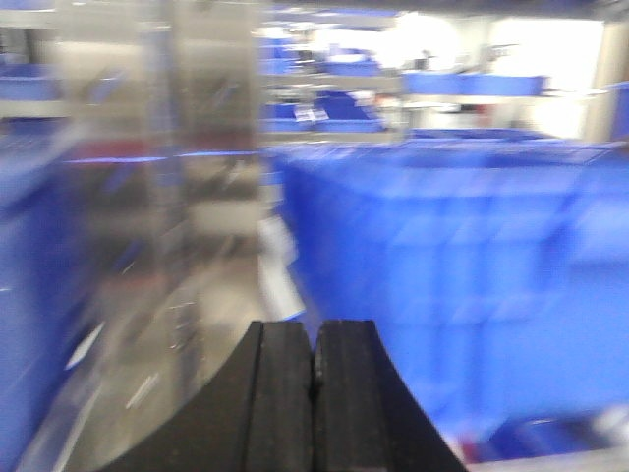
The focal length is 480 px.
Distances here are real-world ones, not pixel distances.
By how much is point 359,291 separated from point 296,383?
0.260 meters

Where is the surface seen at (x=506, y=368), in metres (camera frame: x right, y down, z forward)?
(0.137, 0.104, 0.331)

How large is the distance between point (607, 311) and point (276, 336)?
0.313 m

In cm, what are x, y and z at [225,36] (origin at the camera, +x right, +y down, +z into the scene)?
(-4.2, -9.7, 26.6)

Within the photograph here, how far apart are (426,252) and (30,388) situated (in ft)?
0.848

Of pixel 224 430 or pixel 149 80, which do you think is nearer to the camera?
pixel 224 430

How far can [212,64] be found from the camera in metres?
0.279

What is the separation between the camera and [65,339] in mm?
320

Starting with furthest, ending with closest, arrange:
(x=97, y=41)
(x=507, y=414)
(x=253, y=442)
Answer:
1. (x=507, y=414)
2. (x=97, y=41)
3. (x=253, y=442)

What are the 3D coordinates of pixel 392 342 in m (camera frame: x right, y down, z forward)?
(0.056, 0.080, 0.307)

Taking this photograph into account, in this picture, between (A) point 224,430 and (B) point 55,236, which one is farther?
(B) point 55,236

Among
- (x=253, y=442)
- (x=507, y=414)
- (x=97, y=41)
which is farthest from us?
(x=507, y=414)

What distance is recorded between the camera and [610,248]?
0.306 metres

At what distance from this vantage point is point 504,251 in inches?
11.81

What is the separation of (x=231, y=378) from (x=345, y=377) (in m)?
0.020

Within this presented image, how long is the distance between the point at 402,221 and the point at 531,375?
0.505 feet

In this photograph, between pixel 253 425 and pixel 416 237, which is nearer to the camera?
pixel 253 425

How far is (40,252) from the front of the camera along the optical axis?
280mm

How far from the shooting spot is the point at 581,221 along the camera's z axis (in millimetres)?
301

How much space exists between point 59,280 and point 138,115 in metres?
0.116

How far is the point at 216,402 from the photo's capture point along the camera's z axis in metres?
0.080

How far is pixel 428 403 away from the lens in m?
0.318

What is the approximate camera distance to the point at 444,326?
302mm
